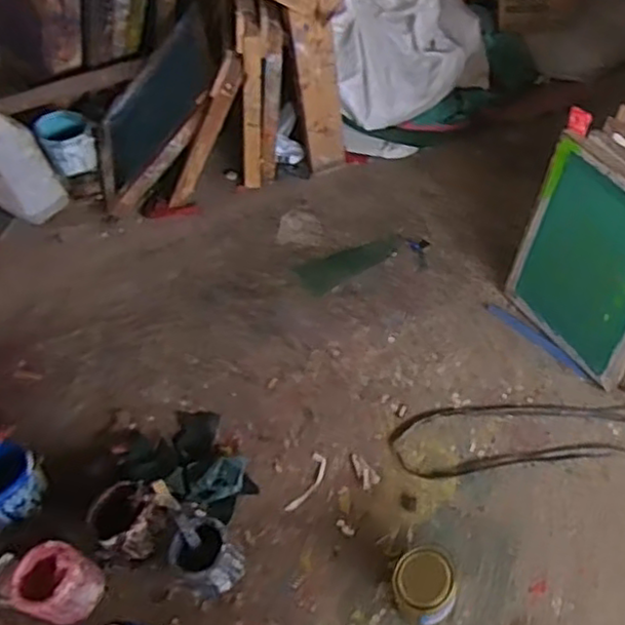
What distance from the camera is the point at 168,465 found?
1.446m

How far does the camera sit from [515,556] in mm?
1264

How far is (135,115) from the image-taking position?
74.65 inches

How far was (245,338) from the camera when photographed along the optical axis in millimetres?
1658

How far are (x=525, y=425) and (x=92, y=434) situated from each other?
901 millimetres

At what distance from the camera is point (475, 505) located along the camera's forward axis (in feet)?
4.349

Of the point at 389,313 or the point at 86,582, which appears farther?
the point at 389,313

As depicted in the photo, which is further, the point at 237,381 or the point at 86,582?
the point at 237,381

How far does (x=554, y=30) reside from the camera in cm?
214.5

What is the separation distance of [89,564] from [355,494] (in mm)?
467

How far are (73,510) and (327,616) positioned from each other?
51.8 cm

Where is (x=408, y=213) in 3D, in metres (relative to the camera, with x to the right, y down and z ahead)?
(0.269, -0.265, 1.797)

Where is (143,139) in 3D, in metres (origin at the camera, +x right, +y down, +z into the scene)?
(-0.399, -0.445, 1.868)

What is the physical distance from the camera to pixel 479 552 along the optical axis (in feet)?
4.195

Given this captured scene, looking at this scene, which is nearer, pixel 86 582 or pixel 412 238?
pixel 86 582

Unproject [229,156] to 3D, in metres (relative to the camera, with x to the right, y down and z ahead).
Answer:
(-0.195, -0.416, 1.887)

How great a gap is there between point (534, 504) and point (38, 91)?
1.650 metres

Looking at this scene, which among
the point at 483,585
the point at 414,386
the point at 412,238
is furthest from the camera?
the point at 412,238

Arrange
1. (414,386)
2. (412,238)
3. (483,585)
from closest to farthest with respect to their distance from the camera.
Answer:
(483,585)
(414,386)
(412,238)

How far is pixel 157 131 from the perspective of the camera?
183.3 centimetres

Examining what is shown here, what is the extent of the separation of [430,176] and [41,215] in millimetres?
980

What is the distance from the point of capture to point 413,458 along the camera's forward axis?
4.617ft

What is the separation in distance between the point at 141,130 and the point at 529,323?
1.098m
